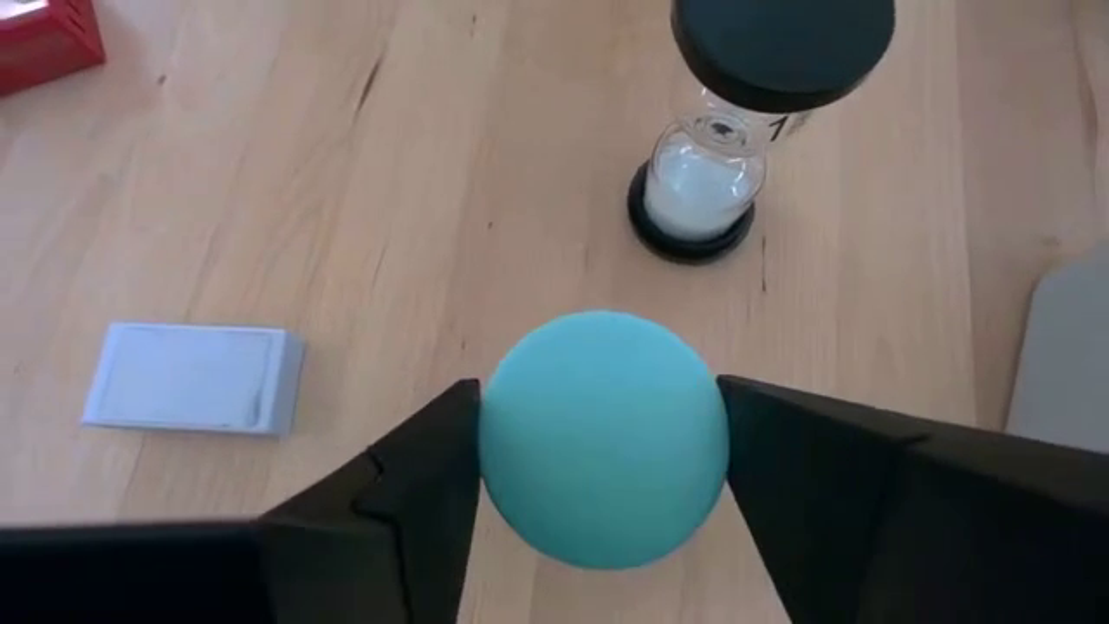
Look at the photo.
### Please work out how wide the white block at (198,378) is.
My estimate is 0.034 meters.

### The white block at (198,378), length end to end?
I make the white block at (198,378) about 0.063 meters.

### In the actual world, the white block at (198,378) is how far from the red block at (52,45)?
It comes to 0.160 meters.

